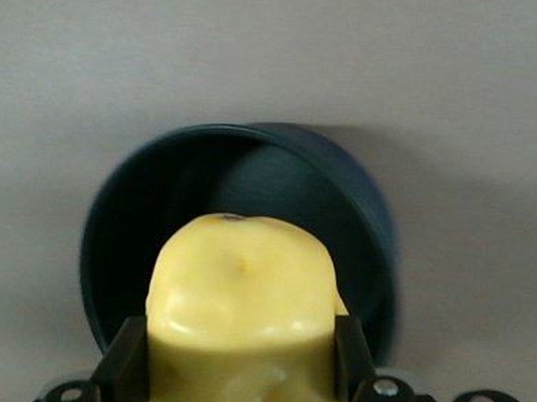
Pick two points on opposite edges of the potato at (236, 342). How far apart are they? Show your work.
Actual span ≈ 5.2 cm
Edges: (148, 344), (334, 341)
Apparent span = √((334 − 148)² + (344 − 341)²) = 186 px
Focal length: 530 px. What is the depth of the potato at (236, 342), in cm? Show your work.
Depth = focal length × actual span / apparent span = 530 × 5.2 / 186 = 14.8 cm
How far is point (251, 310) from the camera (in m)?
0.142
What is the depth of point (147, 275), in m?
0.326
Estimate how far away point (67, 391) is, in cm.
11.3
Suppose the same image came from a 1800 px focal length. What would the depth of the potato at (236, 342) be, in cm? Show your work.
Depth = focal length × actual span / apparent span = 1800 × 5.2 / 186 = 50.3 cm
